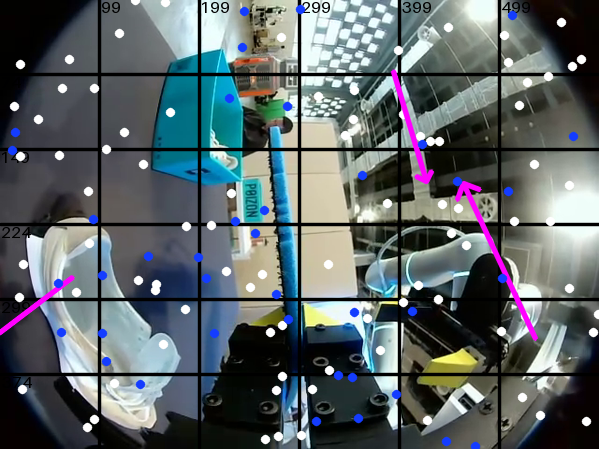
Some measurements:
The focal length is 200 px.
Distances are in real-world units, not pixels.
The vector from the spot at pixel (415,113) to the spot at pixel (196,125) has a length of 5.37m.
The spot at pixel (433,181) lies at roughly 3.84m from the camera.
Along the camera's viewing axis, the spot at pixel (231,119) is 0.65m out.
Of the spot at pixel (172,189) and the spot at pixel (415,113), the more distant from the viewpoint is the spot at pixel (415,113).
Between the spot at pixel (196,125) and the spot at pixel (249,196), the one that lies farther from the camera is the spot at pixel (249,196).
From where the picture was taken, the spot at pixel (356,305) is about 2.00m away.
